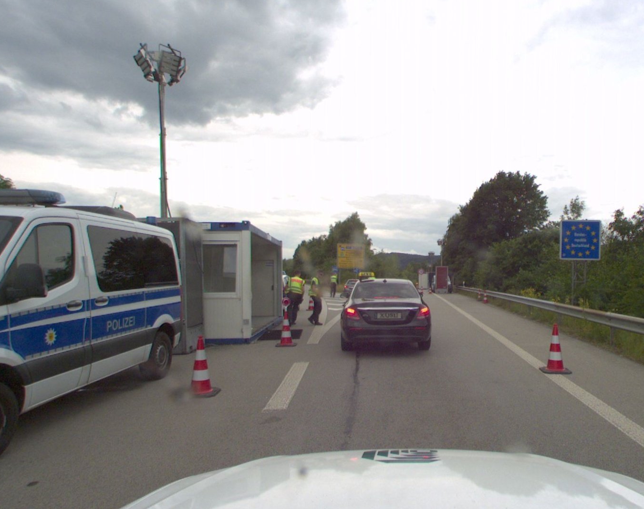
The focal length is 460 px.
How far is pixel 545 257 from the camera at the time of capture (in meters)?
25.6

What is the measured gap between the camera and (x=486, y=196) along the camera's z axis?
143 ft

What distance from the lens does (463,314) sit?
1794 cm

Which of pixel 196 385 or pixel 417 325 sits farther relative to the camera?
pixel 417 325

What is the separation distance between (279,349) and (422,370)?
3669mm

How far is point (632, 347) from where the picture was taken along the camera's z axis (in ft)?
26.4

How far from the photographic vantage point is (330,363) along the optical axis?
8.16 metres

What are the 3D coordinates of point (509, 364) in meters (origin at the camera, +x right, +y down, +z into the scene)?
(3.30, 1.88, 7.59)

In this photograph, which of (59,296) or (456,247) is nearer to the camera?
(59,296)

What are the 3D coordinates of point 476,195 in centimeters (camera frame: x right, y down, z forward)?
(1553, -578, 4443)

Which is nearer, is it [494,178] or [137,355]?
[137,355]

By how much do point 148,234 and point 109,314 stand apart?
5.25 ft

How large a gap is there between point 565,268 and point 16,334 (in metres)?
20.0

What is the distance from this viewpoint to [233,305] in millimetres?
11107

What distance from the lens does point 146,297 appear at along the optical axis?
6938 mm

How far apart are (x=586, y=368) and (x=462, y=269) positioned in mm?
52921

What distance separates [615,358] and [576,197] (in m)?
28.5

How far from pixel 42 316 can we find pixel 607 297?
16.5 metres

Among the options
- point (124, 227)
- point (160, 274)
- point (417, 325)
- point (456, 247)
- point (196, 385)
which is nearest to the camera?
point (196, 385)

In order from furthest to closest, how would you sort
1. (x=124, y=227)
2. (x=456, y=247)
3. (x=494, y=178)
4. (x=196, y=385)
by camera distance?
(x=456, y=247) → (x=494, y=178) → (x=124, y=227) → (x=196, y=385)

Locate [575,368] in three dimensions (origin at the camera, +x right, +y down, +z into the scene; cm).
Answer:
(416, 184, 695)

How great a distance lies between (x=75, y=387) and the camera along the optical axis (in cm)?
534

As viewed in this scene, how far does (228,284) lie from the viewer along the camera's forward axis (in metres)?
17.1
